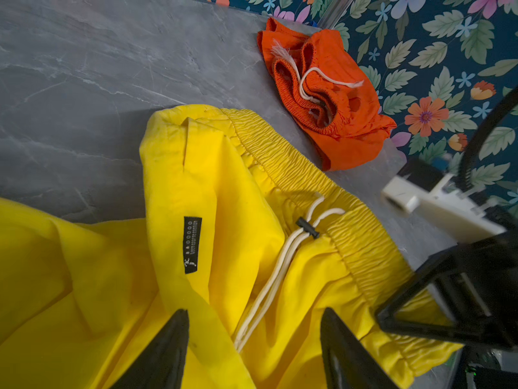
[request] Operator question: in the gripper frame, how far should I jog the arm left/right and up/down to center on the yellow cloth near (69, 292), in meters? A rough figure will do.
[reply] 0.14 meters to the left and 0.04 meters down
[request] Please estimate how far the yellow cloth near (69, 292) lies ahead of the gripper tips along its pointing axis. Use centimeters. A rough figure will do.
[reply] 5 centimeters
